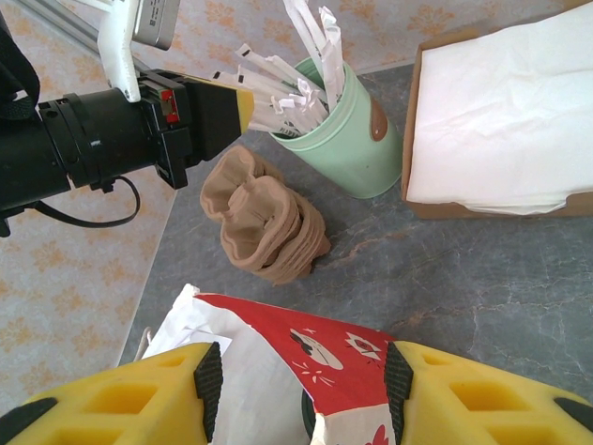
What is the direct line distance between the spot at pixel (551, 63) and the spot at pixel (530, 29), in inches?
2.1
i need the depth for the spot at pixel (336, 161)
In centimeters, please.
40.0
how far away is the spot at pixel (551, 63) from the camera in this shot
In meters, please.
0.350
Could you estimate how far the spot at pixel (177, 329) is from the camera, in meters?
0.226
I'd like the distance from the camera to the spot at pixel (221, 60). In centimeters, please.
67.0
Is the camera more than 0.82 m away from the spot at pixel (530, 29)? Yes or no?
No
